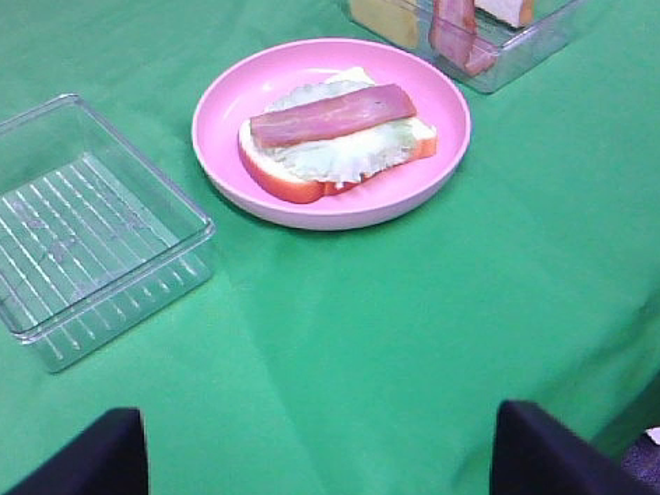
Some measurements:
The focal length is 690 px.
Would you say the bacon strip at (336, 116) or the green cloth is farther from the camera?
The bacon strip is the farther one.

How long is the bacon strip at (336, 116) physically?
Roughly 4.9 in at its longest.

